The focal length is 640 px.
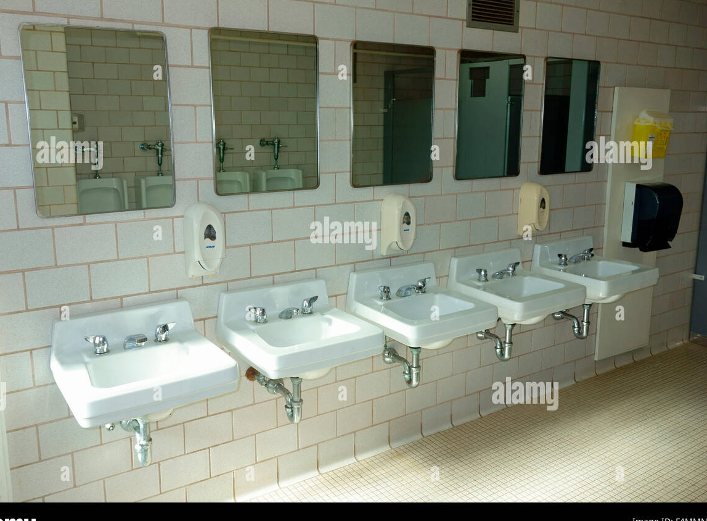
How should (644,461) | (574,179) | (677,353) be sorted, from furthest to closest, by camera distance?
1. (677,353)
2. (574,179)
3. (644,461)

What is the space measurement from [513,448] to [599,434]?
530 millimetres

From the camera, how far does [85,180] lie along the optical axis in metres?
2.22

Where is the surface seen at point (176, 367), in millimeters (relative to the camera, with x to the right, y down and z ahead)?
(-647, 391, 2311)

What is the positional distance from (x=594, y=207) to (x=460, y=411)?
156 centimetres

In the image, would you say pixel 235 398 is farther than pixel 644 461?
No

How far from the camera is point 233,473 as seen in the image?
108 inches

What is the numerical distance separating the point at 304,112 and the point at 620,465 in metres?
2.27

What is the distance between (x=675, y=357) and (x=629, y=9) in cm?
243

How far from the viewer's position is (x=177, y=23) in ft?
7.64

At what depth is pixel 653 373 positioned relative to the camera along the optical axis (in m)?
4.33

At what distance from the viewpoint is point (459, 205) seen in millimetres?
3309

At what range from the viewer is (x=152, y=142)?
234cm

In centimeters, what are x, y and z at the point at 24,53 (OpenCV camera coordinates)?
(-107, -67, 205)

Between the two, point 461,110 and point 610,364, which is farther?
point 610,364

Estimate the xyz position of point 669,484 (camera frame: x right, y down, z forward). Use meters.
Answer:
(1.46, 1.03, 2.96)

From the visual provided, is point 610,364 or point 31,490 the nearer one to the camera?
point 31,490

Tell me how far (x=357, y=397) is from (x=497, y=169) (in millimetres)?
1426

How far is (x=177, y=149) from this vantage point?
2405mm

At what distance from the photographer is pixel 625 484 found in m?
2.97

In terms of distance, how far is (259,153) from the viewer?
2607 mm

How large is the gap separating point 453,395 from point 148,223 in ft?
6.33
